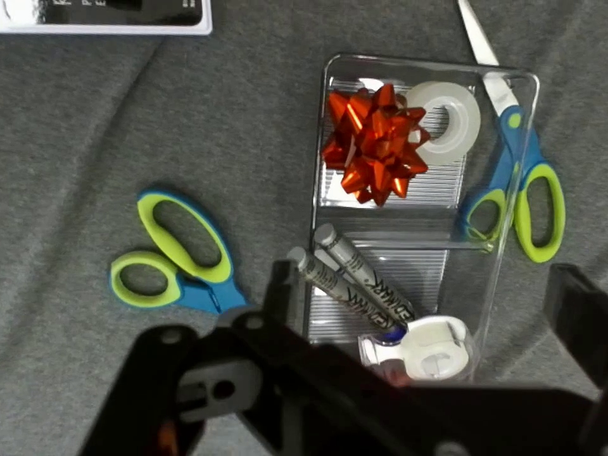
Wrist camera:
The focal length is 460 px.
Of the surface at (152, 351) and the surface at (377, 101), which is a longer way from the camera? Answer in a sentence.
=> Between the surface at (152, 351) and the surface at (377, 101), the greater distance from the camera belongs to the surface at (377, 101).
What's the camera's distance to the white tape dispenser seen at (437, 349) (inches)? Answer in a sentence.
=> Measured from the camera, the white tape dispenser seen at (437, 349) is 12.4 inches away.
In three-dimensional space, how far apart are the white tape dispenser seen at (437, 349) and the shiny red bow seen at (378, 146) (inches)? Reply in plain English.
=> Straight-line distance, the white tape dispenser seen at (437, 349) to the shiny red bow seen at (378, 146): 6.1 inches.
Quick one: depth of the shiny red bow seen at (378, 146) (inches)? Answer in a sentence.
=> The picture puts the shiny red bow seen at (378, 146) at a depth of 9.6 inches.
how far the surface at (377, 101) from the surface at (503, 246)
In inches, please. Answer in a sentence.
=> The vector from the surface at (377, 101) to the surface at (503, 246) has a length of 6.6 inches.
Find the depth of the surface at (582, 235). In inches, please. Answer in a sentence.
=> Seen from the camera, the surface at (582, 235) lies at a depth of 14.4 inches.
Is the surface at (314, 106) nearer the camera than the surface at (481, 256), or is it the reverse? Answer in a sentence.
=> In the comparison between the surface at (314, 106) and the surface at (481, 256), the closer to the camera is the surface at (314, 106).
